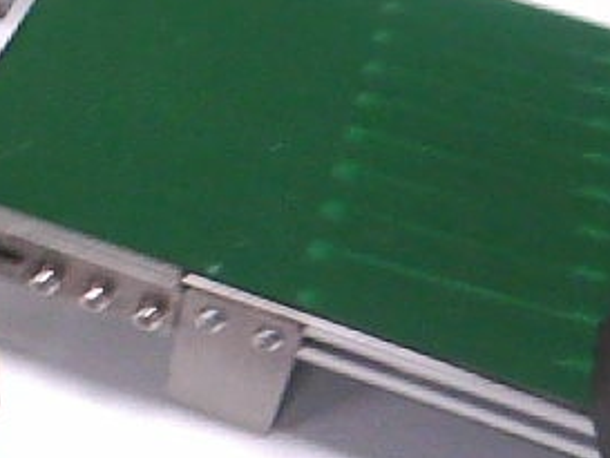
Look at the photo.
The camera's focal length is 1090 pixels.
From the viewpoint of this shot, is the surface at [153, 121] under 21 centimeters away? no
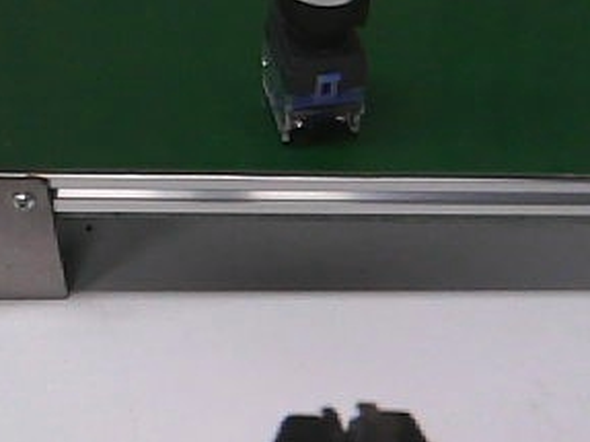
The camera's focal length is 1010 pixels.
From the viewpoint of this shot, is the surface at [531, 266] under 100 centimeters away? yes
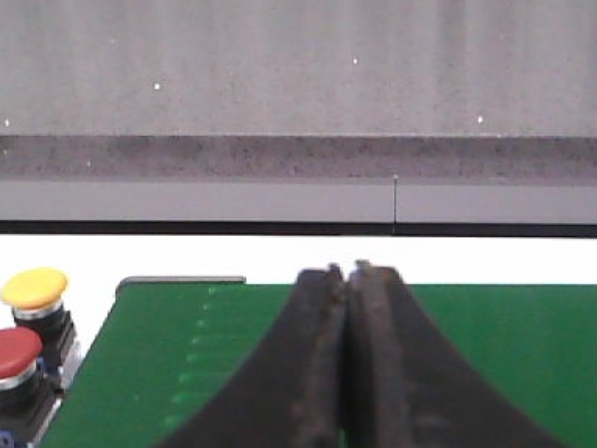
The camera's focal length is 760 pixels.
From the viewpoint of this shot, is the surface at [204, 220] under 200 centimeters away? yes
